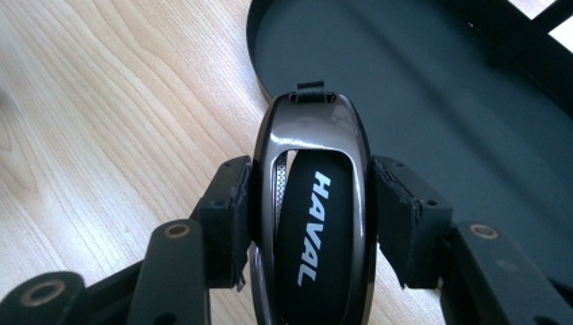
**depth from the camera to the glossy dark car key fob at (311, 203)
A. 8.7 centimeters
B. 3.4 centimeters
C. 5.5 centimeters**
A.

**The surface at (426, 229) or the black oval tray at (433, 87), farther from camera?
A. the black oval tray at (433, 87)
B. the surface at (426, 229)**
A.

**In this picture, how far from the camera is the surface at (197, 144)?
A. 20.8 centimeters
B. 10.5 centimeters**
A.

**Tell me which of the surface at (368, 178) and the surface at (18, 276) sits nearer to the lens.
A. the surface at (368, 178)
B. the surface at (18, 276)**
A.

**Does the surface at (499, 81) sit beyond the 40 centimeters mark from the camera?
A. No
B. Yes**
A.

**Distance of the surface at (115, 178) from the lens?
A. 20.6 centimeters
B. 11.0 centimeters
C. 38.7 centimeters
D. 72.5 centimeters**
A.

